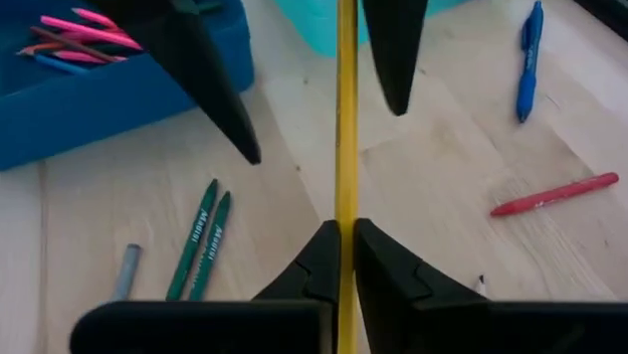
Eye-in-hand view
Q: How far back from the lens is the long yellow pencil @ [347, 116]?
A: 11.3 centimetres from the camera.
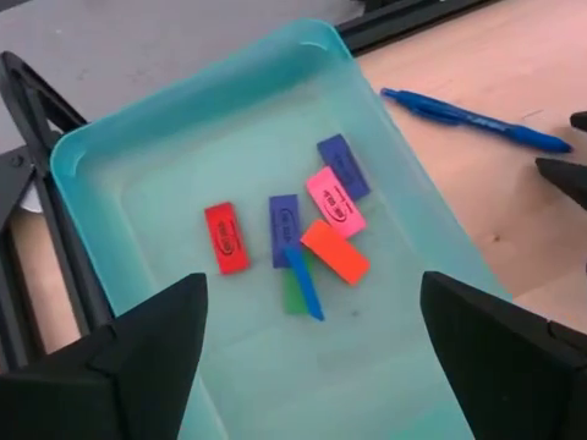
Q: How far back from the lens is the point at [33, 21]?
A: 131.0 centimetres from the camera.
